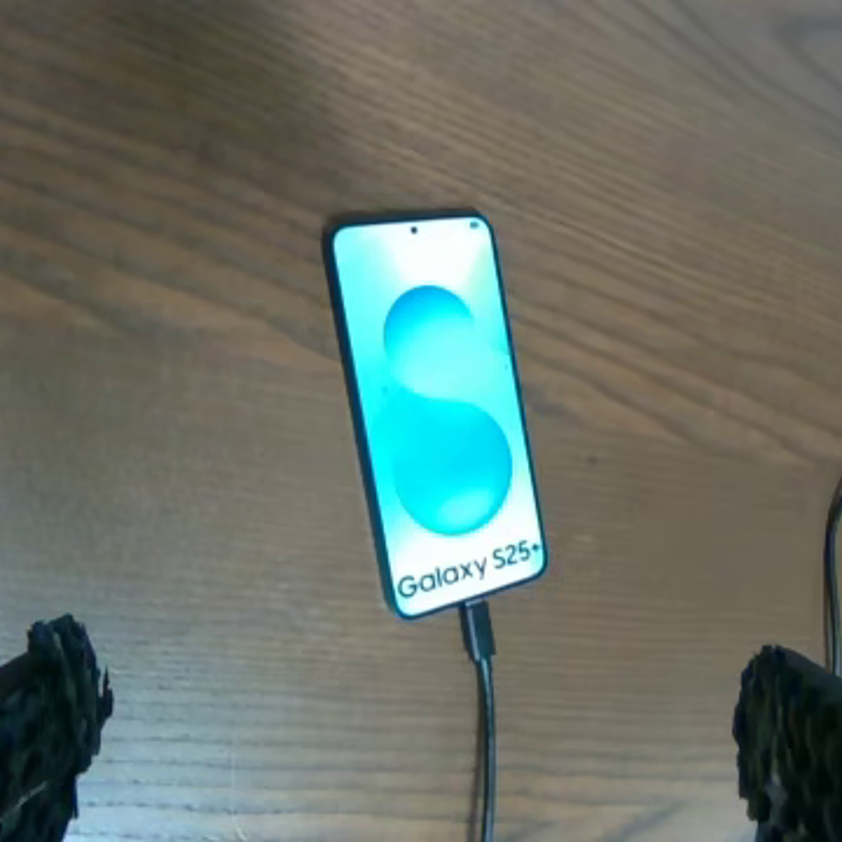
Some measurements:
I need the distance between the fingertips and the phone at (x=410, y=260). Reply in plain English.
Answer:
The fingertips are 0.231 m from the phone at (x=410, y=260).
